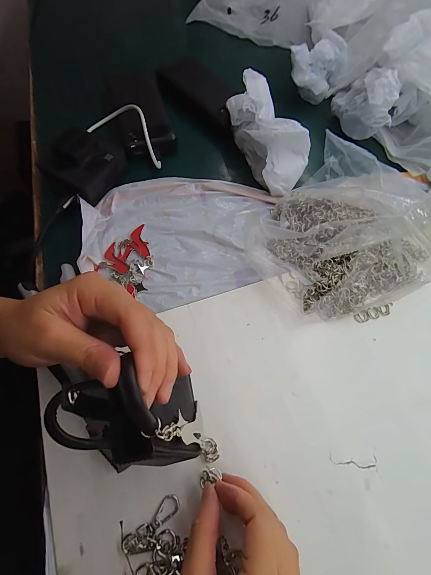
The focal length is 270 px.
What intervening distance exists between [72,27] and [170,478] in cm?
96.1

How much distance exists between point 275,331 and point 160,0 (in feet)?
2.74

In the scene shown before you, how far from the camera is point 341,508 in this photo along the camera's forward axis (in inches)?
9.03

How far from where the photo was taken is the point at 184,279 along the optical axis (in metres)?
0.30

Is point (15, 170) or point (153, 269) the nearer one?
point (153, 269)

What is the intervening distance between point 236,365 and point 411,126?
459 mm

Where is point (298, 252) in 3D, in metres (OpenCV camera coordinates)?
(0.095, -0.039, 0.312)

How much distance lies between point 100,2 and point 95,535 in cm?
95.7

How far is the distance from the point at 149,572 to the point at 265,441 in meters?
0.13

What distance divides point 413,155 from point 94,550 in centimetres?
54.7

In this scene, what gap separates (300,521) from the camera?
222mm

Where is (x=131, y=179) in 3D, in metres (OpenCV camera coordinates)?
(-0.108, -0.139, 0.352)

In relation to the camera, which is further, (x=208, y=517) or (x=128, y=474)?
(x=128, y=474)

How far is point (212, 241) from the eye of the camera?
0.32 meters

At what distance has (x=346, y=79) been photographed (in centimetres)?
39.6

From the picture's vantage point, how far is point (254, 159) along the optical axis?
1.195ft

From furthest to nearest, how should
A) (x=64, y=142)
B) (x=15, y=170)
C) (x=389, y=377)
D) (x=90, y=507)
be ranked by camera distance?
(x=15, y=170)
(x=64, y=142)
(x=389, y=377)
(x=90, y=507)

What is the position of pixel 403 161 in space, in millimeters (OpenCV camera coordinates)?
(262, -175, 381)

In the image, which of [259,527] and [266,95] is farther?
[266,95]

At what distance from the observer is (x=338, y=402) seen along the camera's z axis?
0.26 metres

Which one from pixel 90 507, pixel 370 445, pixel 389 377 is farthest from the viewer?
pixel 389 377

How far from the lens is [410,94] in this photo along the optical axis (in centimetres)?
38.6

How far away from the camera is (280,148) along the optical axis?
32.1 cm
